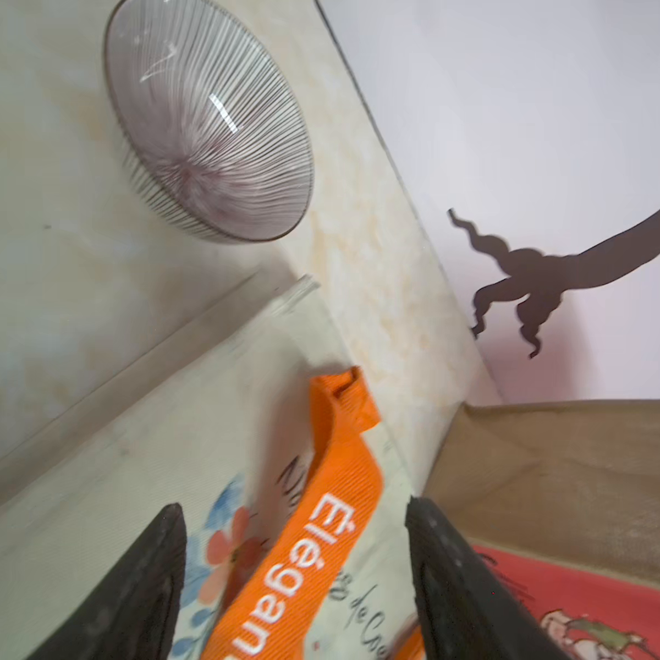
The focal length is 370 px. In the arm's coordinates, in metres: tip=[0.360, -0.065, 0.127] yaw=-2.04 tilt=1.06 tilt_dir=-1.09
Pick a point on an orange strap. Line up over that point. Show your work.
Orange strap: at (264, 624)
Going straight down, the gripper lands at: (293, 525)
Error right in the picture ≈ 0.059 m (as if seen from straight overhead; perspective puts the point's pixel left of the landing spot)
Error up in the picture ≈ -0.055 m
Picture right, in the arm's axes = (cos(yaw), sin(yaw)) = (cos(-2.04), sin(-2.04)) = (-0.452, -0.892)
Picture up, in the arm's axes = (-sin(yaw), cos(yaw)) = (0.892, -0.452)
Move = error right × picture right + error up × picture up = 0.059 × (-0.452, -0.892) + (-0.055) × (0.892, -0.452) = (-0.076, -0.028) m
Goal = tip + move = (0.360, -0.065) + (-0.076, -0.028) = (0.284, -0.093) m
Length of the move = √((-0.076)² + (-0.028)²) = 0.081 m
Lined up already (within 0.02 m)? 0.081 ≥ 0.02, so no
